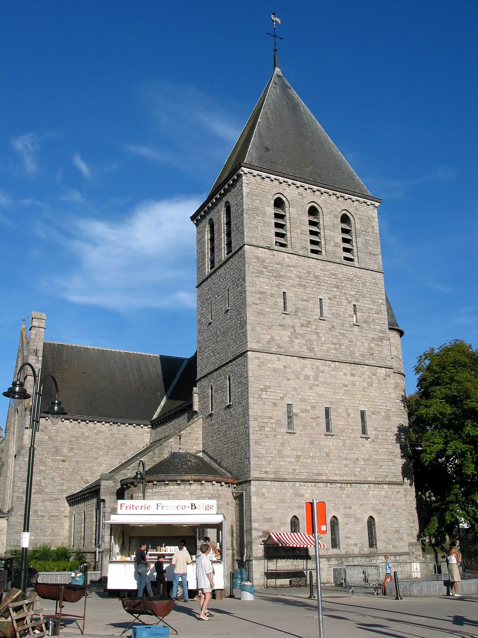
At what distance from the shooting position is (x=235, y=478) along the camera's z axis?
83.8 ft

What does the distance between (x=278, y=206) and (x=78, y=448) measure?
16674mm

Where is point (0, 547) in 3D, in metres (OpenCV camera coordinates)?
(-11.88, 11.38, 31.61)

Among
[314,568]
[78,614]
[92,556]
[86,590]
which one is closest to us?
[86,590]

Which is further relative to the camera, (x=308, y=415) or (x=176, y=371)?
(x=176, y=371)

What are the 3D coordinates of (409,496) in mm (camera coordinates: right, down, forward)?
(7869, 8181, 29359)

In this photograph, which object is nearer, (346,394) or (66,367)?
(346,394)

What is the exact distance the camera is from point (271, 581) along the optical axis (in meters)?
23.4

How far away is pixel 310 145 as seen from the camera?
3300 centimetres

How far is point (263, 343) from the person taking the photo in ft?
87.3

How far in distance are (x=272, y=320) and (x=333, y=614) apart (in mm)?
14109

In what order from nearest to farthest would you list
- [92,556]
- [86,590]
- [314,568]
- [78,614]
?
1. [86,590]
2. [78,614]
3. [314,568]
4. [92,556]

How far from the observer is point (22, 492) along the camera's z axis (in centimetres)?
3238

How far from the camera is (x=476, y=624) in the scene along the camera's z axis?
1268 centimetres

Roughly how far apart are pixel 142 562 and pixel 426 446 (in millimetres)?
16708

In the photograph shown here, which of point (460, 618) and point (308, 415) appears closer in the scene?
point (460, 618)

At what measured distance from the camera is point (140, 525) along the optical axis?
62.3 feet

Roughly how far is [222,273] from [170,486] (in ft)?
33.9

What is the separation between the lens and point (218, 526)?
19.7 m

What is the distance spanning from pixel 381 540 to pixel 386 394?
6272 millimetres

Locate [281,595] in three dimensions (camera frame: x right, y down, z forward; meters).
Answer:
(1.40, 9.06, 20.84)

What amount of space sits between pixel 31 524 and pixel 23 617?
24.0m

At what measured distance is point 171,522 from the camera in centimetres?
1848
